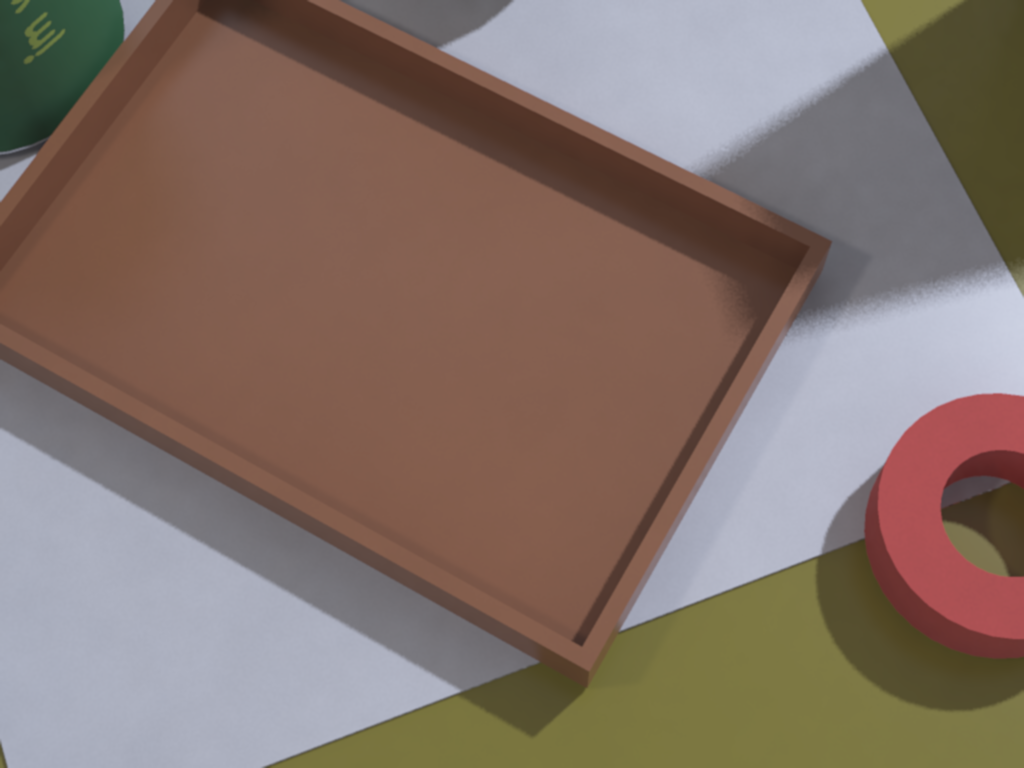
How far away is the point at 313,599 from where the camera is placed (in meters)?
0.437

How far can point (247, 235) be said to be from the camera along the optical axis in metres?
0.472

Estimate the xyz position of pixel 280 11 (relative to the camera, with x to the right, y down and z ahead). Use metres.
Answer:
(-0.065, -0.105, 0.497)

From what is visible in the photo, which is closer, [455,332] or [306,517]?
[306,517]

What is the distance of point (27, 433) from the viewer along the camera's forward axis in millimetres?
455

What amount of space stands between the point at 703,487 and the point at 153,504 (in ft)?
0.455

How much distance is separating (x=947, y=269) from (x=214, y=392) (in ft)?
0.640

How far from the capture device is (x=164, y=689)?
0.429 meters

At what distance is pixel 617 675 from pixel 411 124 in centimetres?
16.1

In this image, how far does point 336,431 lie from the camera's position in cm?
45.1

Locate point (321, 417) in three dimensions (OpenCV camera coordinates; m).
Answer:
(-0.049, 0.009, 0.452)

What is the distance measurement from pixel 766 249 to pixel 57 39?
19.1 cm

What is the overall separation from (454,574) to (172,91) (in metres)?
0.160

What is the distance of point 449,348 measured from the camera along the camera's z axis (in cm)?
45.9

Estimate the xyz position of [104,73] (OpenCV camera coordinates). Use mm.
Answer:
(-109, -83, 475)

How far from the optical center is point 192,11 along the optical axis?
497 mm

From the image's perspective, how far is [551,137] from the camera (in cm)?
47.6

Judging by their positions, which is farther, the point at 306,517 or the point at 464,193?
the point at 464,193

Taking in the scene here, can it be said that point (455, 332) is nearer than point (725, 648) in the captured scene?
No

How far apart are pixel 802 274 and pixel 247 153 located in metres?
0.153

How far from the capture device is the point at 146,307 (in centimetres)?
46.5
